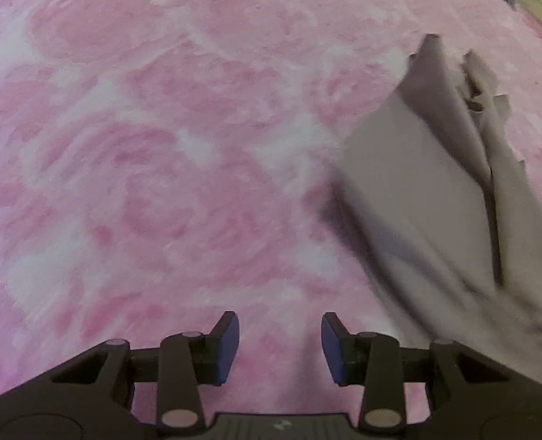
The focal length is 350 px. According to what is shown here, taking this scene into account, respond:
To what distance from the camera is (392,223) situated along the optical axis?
0.21 meters

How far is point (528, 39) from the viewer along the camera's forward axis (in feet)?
1.91

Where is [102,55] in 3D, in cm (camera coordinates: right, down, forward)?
(-12.7, -12.4, 21.9)

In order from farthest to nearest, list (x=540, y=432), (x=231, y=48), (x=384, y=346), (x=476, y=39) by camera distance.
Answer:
(x=476, y=39) → (x=231, y=48) → (x=384, y=346) → (x=540, y=432)

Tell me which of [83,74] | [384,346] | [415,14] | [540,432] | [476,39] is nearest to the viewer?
[540,432]

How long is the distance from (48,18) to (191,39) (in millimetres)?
134

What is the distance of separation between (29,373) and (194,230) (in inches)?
4.86

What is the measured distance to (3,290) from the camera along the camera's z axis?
0.477ft

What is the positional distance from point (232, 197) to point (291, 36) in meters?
0.18

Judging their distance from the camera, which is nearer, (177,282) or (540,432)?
(540,432)

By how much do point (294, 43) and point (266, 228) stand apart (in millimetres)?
184

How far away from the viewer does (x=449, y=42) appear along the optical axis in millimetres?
393

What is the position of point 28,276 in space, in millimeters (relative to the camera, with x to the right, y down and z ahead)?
(-132, 29, 153)

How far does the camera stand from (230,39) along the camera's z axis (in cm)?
26.3

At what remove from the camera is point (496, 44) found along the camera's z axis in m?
0.47

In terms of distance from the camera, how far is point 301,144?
24.0 centimetres

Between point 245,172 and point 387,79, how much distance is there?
0.19m

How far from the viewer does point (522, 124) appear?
38.1 cm

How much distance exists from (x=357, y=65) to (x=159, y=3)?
0.19 meters

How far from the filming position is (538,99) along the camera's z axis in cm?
44.8

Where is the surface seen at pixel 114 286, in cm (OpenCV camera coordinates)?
(-8.2, 3.4, 16.7)

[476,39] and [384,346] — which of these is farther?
[476,39]
